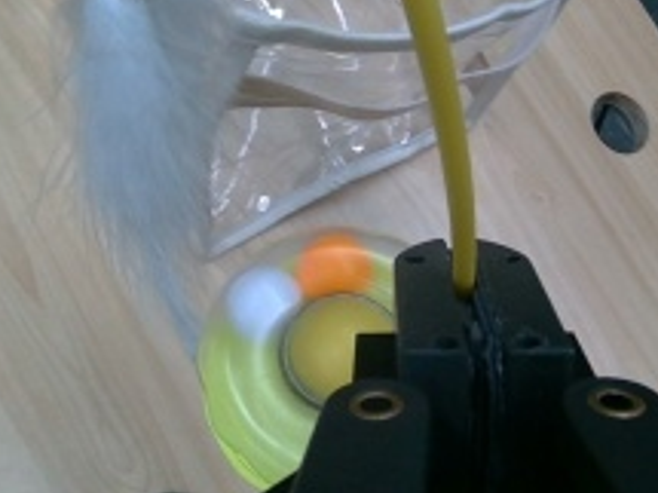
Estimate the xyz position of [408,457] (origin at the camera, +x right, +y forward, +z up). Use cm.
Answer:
(0.8, 6.4, -2.1)

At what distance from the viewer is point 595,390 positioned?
73 mm

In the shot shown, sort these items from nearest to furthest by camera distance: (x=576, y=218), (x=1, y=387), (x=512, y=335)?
(x=512, y=335)
(x=1, y=387)
(x=576, y=218)

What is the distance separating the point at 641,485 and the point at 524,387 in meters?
0.023

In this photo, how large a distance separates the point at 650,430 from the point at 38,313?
0.356 metres

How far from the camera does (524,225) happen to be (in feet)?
1.436

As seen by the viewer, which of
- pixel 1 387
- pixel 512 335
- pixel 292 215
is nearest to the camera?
pixel 512 335

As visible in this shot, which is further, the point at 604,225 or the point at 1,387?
the point at 604,225

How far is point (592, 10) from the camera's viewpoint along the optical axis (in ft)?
1.611

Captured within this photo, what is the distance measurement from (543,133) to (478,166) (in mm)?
59

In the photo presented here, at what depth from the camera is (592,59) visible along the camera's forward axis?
18.92 inches

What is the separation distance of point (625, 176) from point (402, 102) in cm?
17.4

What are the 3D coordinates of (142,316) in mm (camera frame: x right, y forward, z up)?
(-101, 378, -39)

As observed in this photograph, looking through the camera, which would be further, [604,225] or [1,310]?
[604,225]

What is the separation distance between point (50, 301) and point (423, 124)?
0.246 meters

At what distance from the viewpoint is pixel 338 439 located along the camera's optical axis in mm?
68

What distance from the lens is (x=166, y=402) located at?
0.370 metres

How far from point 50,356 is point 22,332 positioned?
1.9cm

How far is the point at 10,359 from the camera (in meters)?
0.361

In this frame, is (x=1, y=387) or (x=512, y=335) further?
(x=1, y=387)

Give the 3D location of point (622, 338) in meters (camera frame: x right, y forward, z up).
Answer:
(0.199, 0.432, -0.062)

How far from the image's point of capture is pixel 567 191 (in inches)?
17.73

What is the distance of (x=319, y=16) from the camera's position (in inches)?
17.45
